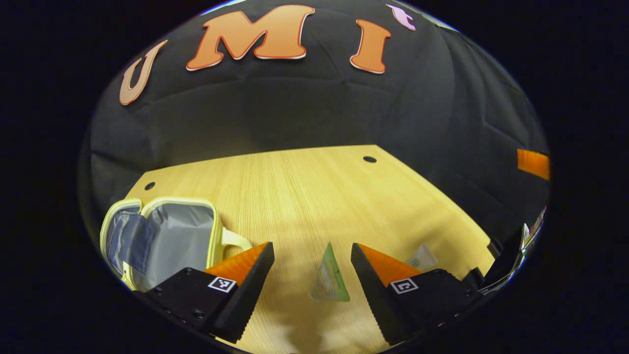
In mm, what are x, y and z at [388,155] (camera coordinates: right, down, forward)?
(343, -128, 650)

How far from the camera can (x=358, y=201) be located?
38.3 cm

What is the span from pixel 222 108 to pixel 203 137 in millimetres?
146

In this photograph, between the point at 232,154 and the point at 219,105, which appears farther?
the point at 232,154

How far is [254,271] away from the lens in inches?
3.38

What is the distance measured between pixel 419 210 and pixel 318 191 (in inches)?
11.35

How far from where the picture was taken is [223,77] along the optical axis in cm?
32.4

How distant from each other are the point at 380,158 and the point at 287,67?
1.748 ft

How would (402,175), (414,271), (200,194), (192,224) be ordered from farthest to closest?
(402,175) → (200,194) → (192,224) → (414,271)

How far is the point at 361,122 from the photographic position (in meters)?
0.60

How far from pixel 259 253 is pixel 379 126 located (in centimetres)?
71.8

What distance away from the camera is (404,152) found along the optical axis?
0.72 metres

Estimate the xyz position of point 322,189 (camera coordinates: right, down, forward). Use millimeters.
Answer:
(23, 29, 420)

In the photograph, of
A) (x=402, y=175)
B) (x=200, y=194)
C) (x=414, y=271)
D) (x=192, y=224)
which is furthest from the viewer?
(x=402, y=175)

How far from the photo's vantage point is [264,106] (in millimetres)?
452

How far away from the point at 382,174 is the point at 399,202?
153 millimetres

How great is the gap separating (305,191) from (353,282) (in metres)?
0.28

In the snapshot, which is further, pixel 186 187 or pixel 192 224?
pixel 186 187

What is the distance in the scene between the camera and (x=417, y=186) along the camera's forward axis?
44.6cm

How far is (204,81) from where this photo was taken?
0.30 meters

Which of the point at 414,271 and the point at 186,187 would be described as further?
the point at 186,187

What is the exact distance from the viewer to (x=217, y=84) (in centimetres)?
33.2

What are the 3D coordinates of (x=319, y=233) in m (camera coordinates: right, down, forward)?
(0.012, 0.121, 0.298)
